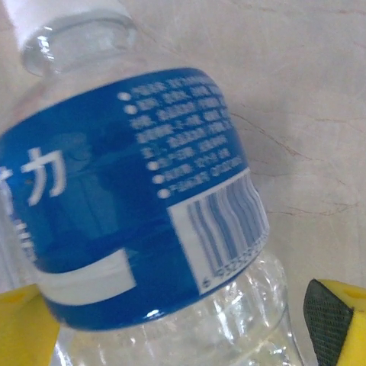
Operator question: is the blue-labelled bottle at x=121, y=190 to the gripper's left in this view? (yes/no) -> Yes.
